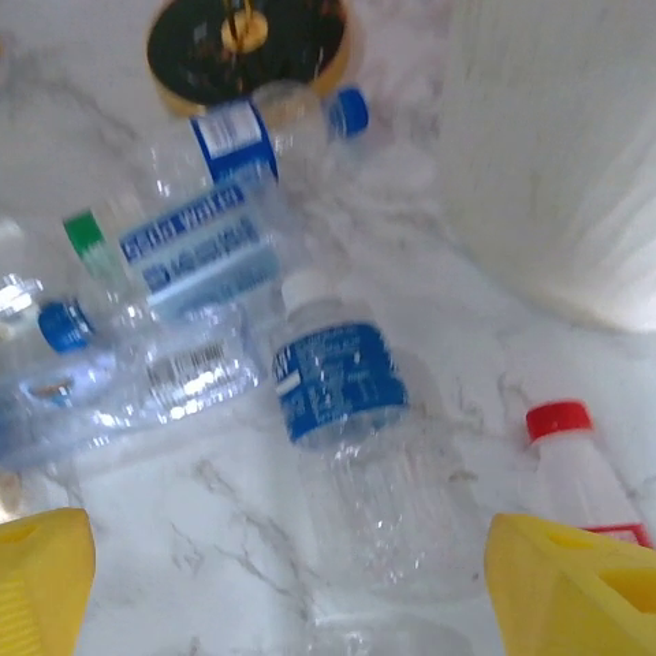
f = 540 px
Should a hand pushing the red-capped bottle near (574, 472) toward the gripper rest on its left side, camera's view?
No.
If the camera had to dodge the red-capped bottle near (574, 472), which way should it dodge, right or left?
Left.
